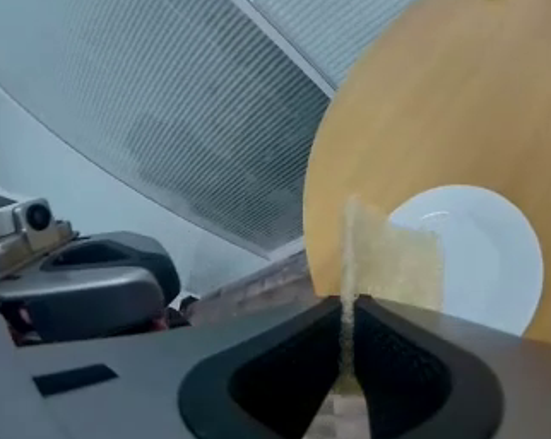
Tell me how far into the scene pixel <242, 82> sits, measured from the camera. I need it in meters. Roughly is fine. Roughly 0.84 meters.
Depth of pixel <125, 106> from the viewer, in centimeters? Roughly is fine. 100 centimeters or so.
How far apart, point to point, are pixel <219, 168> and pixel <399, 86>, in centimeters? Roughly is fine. Approximately 96 centimeters.
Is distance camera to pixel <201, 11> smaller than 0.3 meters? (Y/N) N
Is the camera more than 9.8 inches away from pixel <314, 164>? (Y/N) Y
